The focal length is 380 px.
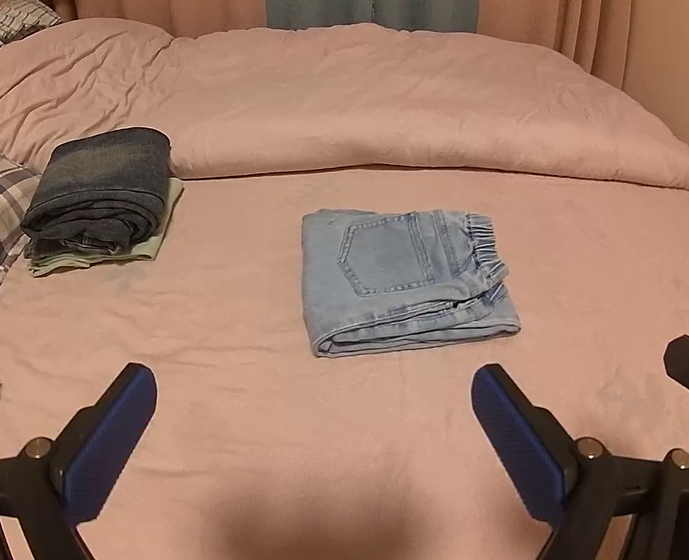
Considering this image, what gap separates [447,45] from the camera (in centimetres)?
89.4

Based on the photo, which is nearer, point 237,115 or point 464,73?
point 237,115

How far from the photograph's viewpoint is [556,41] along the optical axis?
105.7 cm

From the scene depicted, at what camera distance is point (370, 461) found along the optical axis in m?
0.292

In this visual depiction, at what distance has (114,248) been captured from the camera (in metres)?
0.436

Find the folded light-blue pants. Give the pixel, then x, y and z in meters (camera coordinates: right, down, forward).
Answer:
(404, 279), at (0.065, 0.000, 0.403)

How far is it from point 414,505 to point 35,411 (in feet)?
1.303

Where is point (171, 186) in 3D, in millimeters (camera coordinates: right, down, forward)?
(-274, -147, 544)

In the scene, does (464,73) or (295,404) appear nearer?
(295,404)

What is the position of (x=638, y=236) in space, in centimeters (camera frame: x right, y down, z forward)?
(48.8, -6.2, 48.3)

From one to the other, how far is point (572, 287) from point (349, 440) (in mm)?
333

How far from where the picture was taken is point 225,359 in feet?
1.191

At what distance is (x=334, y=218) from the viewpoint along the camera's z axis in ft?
1.541

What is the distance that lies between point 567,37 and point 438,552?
1.560m

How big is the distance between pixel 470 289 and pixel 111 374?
395 millimetres

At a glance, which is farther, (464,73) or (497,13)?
(497,13)

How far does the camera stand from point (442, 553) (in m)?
0.232

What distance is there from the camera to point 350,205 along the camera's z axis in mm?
541
